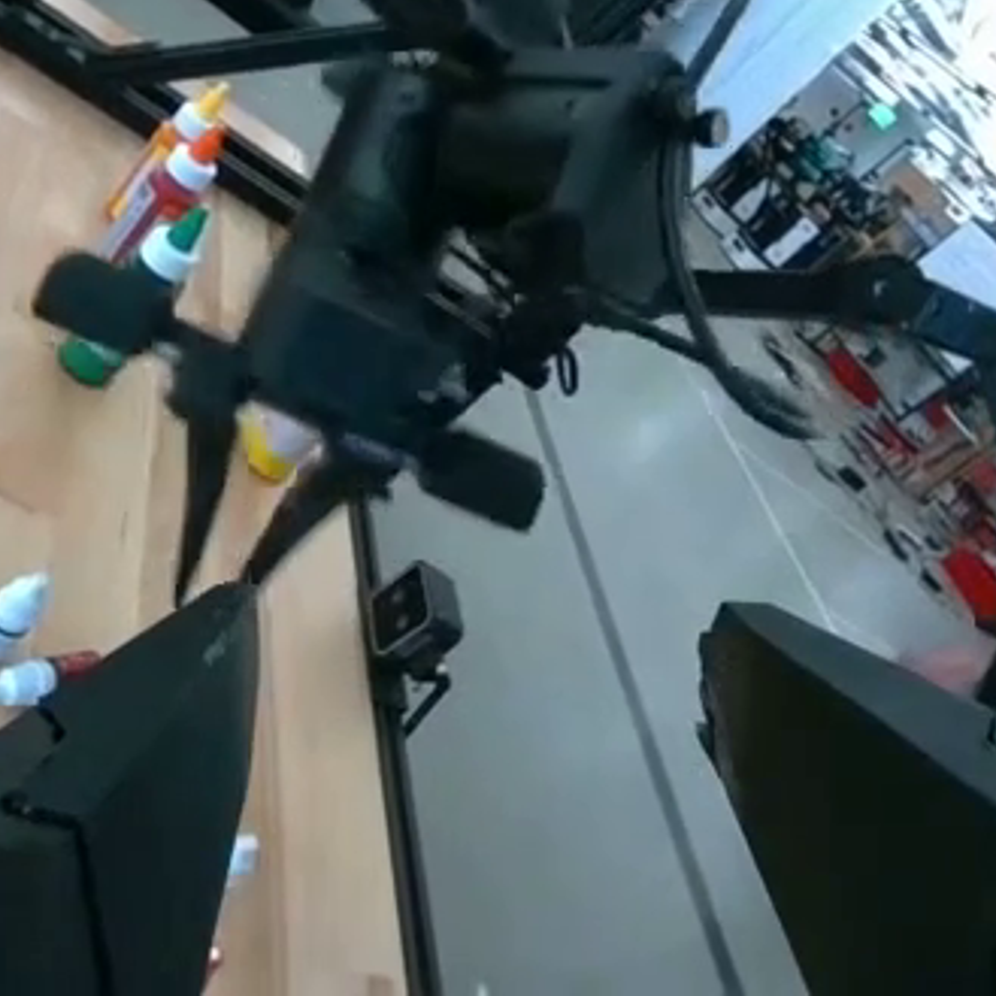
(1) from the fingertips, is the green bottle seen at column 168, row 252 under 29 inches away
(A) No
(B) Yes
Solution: B
